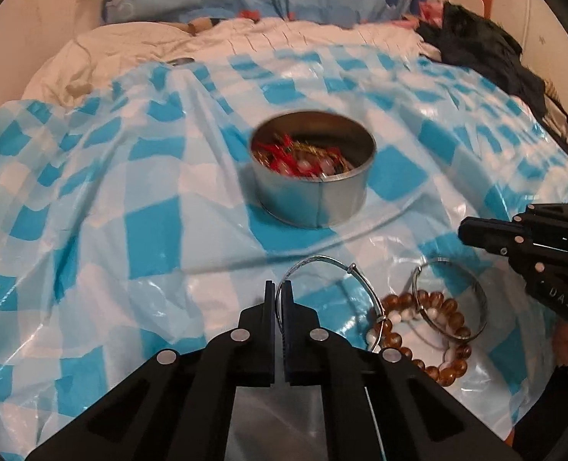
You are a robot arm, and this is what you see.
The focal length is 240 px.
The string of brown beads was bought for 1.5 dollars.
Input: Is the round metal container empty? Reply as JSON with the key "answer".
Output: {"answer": "no"}
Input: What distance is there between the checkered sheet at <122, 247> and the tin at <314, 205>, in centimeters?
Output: 15.3
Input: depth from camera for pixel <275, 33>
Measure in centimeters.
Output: 55.0
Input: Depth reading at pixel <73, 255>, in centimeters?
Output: 14.0
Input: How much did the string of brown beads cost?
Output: 1.5 dollars
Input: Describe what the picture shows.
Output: A round silver container with red items inside stands on a checkered cover, with thin metal bangles and a string of brown beads lying in front of it near black gripper parts.
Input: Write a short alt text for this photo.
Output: A black gripper reaches toward bangles and brown beads on a blue and white plastic sheet.
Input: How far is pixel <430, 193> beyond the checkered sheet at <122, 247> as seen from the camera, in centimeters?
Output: 2.5
